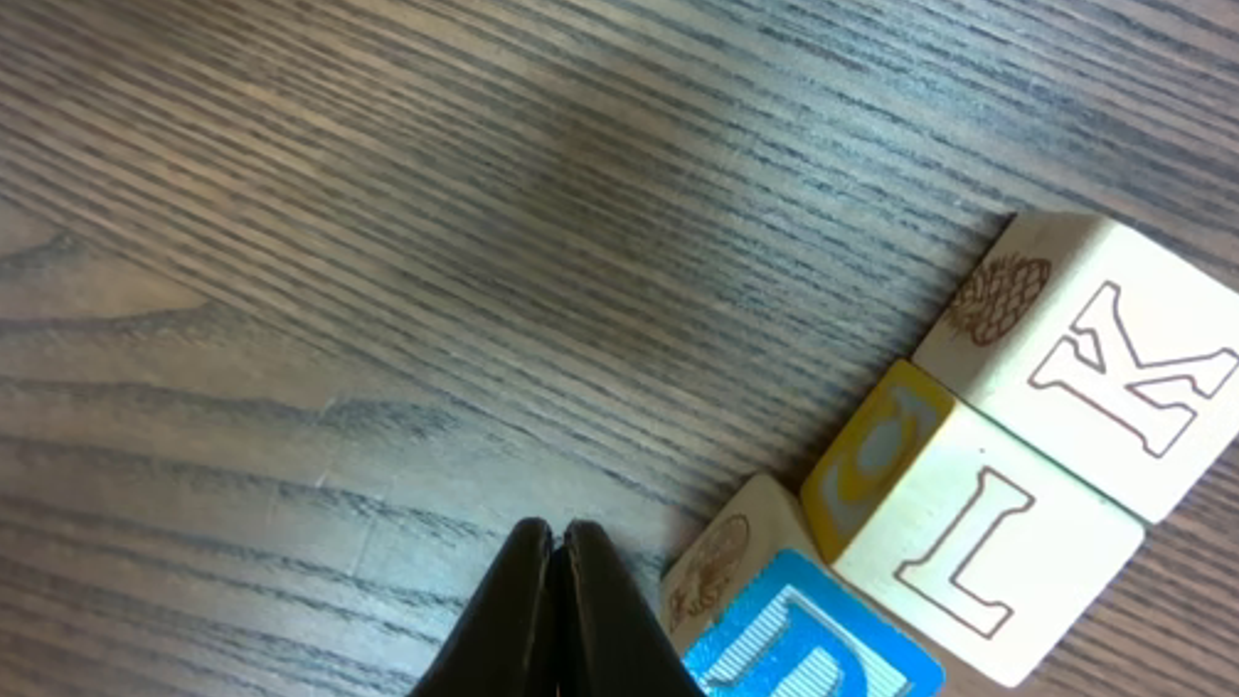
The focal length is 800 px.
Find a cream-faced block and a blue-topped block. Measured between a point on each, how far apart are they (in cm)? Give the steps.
Cream-faced block: pixel (1094, 343), depth ≈ 10.3 cm
Blue-topped block: pixel (799, 658), depth ≈ 11.2 cm
Difference in the image plane ≈ 5.7 cm
Depth difference = 11.2 - 10.3 = 0.9 cm
Distance = √(difference in the image plane² + depth difference²) = √(5.7² + 0.9²) = 5.8 cm
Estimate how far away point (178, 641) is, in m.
0.160
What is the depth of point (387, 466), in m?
0.150
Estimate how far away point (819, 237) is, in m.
0.135
